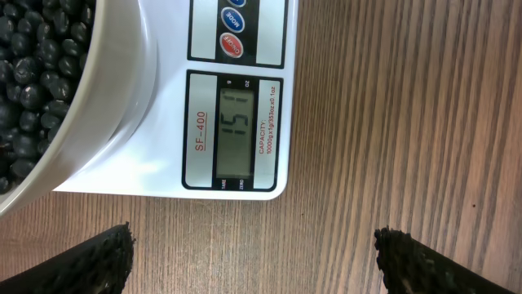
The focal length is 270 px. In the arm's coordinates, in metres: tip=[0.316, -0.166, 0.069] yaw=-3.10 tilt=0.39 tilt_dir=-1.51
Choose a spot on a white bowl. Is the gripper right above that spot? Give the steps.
White bowl: at (111, 73)
Going straight down, the gripper lands at: (261, 197)
Gap right in the picture: about -0.047 m
Gap up in the picture: about 0.057 m
Picture right, in the arm's axes = (cos(yaw), sin(yaw)) = (cos(-3.10), sin(-3.10)) = (-0.999, -0.042)
Picture up, in the arm's axes = (-sin(yaw), cos(yaw)) = (0.042, -0.999)
Move = gap right * picture right + gap up * picture up = -0.047 * (-0.999, -0.042) + 0.057 * (0.042, -0.999) = (0.049, -0.055) m
Target = tip + move = (0.316, -0.166) + (0.049, -0.055) = (0.365, -0.221) m
Distance to move = sqrt(0.049^2 + (-0.055)^2) = 0.074 m
Lined up (within 0.02 m)? 0.074 >= 0.02, so no
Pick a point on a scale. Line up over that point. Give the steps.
Scale: at (198, 146)
Going straight down, the gripper lands at: (261, 197)
Gap right in the picture: about -0.037 m
Gap up in the picture: about 0.031 m
Picture right, in the arm's axes = (cos(yaw), sin(yaw)) = (cos(-3.10), sin(-3.10)) = (-0.999, -0.042)
Picture up, in the arm's axes = (-sin(yaw), cos(yaw)) = (0.042, -0.999)
Move = gap right * picture right + gap up * picture up = -0.037 * (-0.999, -0.042) + 0.031 * (0.042, -0.999) = (0.038, -0.029) m
Target = tip + move = (0.316, -0.166) + (0.038, -0.029) = (0.354, -0.195) m
Distance to move = sqrt(0.038^2 + (-0.029)^2) = 0.048 m
Lined up already (within 0.02 m)? 0.048 >= 0.02, so no
